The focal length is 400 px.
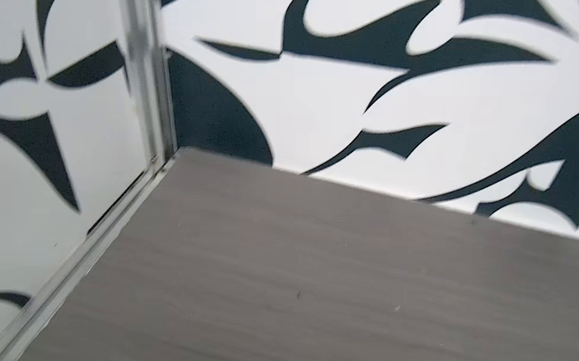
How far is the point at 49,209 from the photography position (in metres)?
0.389

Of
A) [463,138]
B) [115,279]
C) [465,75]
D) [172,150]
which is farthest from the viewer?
[172,150]

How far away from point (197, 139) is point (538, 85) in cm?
40.4

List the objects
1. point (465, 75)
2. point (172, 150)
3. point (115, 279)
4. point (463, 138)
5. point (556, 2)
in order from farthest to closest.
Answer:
point (172, 150) → point (463, 138) → point (465, 75) → point (556, 2) → point (115, 279)

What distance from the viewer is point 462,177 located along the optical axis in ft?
1.586

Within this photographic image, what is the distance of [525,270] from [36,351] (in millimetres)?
450

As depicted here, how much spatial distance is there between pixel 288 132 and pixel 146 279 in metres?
0.249

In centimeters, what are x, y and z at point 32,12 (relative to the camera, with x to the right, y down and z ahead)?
(-21.1, -12.7, 34.1)

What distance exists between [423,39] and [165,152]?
345 millimetres

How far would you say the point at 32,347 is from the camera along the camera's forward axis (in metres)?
0.284

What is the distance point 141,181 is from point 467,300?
410 mm

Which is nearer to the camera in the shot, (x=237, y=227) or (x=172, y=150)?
(x=237, y=227)

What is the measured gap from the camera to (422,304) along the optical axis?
1.157 feet

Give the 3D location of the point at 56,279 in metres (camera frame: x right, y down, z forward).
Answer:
(-0.239, 0.097, 0.398)

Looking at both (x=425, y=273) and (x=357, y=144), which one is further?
(x=357, y=144)

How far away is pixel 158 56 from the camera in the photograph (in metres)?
0.488

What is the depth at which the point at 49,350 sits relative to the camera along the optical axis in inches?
11.16

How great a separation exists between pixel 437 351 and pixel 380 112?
0.258m

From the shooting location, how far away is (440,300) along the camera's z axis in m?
0.358

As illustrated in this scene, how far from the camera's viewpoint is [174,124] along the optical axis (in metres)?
0.544

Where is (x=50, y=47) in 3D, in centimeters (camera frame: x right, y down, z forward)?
(-21.1, -10.7, 36.3)

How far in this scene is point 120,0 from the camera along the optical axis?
1.458 feet

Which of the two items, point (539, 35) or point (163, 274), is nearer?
point (163, 274)
